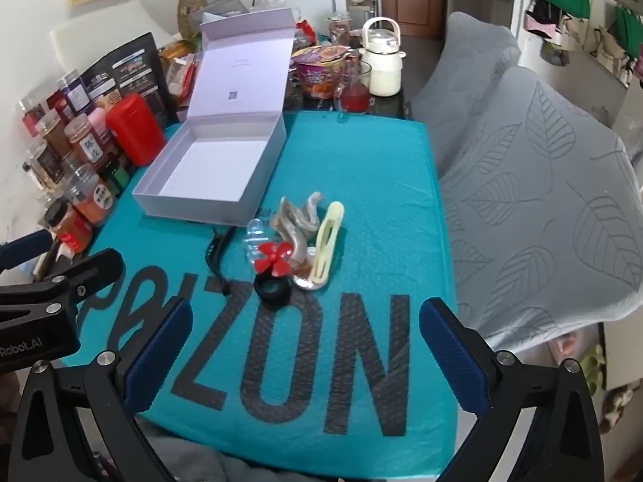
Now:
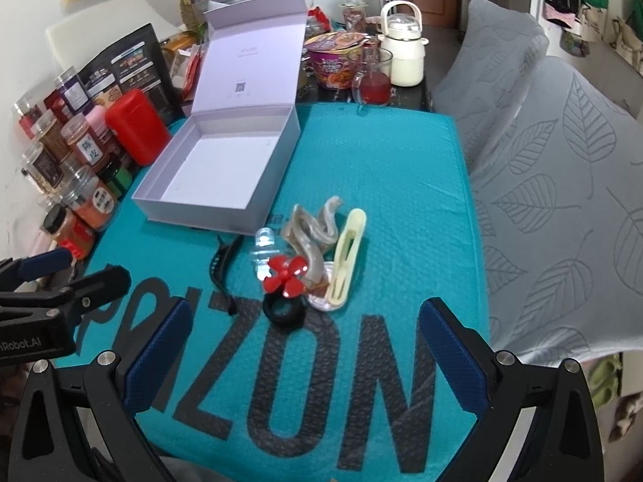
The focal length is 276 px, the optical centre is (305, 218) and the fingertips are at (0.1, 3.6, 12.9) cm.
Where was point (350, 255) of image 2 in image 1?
[330, 241]
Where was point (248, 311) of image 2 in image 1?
[240, 291]
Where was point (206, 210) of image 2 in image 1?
[201, 203]
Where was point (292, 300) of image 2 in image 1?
[280, 280]
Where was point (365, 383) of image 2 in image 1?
[345, 352]
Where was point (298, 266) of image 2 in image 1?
[284, 250]
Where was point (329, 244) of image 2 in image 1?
[312, 231]
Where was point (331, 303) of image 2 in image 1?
[314, 282]
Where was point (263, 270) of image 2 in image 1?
[254, 255]
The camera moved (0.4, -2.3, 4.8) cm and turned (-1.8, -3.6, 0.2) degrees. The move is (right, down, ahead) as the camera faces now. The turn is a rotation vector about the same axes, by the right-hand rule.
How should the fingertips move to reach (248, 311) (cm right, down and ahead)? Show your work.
Match in image 1: (240, 291)
Lens distortion: small
With the camera's turn undone = (240, 291) rotated by (1.8, 3.6, -0.2) degrees = (259, 281)
Shift in y = 281 - 311 = -30 px
Pixels from centre = 281 - 218 = 63 px
Depth = (focal length × move down - pixels from centre × move ahead) / shift = (276 × (-2.3) - 63 × 4.8) / (-30) = (-634.8 - 302.4) / (-30) = -937.2 / (-30) = 31.2 cm
Right of the camera ≈ -6.8 cm
Down from the camera ≈ 11.1 cm
From the fingertips = (right, down, depth) - fingertips = (-6.8, 11.1, 31.2) - (0.1, 3.6, 12.9) = (-6.9, 7.5, 18.3) cm
Is that point where the fingertips would close? no
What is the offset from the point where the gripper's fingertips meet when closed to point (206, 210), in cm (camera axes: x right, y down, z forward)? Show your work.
Match in image 1: (201, 203)
Lens distortion: small
With the camera's turn undone = (201, 203) rotated by (1.8, 3.6, -0.2) degrees = (220, 195)
Shift in y = 195 - 210 = -15 px
Pixels from centre = 195 - 218 = -23 px
Depth = (focal length × move down - pixels from centre × move ahead) / shift = (276 × (-2.3) - (-23) × 4.8) / (-15) = (-634.8 - (-110.4)) / (-15) = -524.4 / (-15) = 35.0 cm
Right of the camera ≈ -13.2 cm
Down from the camera ≈ -1.0 cm
From the fingertips = (right, down, depth) - fingertips = (-13.2, -1.0, 35.0) - (0.1, 3.6, 12.9) = (-13.3, -4.6, 22.1) cm
Is that point where the fingertips would close? no
